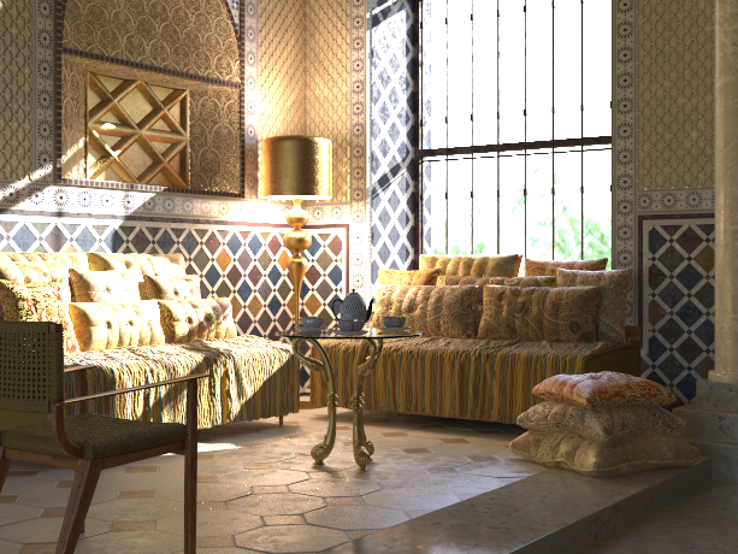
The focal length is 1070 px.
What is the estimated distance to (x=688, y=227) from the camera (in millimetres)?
9632

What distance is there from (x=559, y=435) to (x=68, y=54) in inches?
210

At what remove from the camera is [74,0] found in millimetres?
9374

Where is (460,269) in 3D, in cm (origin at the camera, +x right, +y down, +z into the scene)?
(91, -8, 1064)

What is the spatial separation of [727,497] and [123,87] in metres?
6.52

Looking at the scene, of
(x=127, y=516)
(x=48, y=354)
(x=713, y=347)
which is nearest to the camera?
(x=48, y=354)

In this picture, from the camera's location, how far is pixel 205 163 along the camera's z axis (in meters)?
11.0

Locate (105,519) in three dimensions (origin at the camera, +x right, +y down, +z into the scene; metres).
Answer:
(-1.52, 1.40, 6.16)

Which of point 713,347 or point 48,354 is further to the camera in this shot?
point 713,347

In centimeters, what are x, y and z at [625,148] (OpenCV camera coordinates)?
(239, -120, 996)

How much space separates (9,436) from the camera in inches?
207

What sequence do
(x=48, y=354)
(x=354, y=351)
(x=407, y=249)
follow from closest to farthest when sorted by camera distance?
1. (x=48, y=354)
2. (x=354, y=351)
3. (x=407, y=249)

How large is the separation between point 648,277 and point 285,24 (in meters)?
4.90

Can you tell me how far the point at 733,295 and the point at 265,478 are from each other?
3992mm

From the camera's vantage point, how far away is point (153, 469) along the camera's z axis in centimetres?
769

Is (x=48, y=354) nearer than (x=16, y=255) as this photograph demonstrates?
Yes

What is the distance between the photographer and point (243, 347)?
31.3 ft

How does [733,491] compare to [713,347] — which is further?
[713,347]

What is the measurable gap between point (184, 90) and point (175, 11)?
2.76ft

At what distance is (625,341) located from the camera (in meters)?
9.47

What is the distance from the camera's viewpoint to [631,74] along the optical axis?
9922 mm

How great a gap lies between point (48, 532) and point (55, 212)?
13.3ft

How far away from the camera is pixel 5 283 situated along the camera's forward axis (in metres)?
8.08
